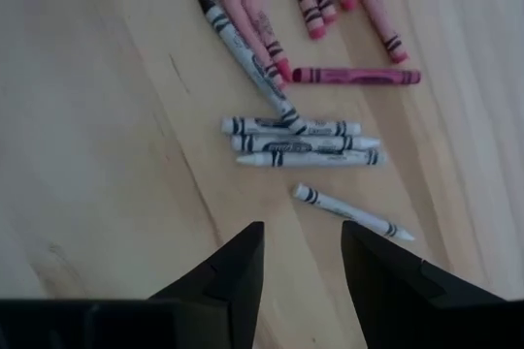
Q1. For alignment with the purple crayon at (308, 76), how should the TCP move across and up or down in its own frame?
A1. Right 7 mm; up 46 mm

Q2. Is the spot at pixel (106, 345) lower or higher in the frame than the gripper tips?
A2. Lower

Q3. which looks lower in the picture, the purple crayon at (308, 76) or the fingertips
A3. The fingertips

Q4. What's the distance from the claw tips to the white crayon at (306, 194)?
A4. About 77 mm

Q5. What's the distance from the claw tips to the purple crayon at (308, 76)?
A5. About 103 mm

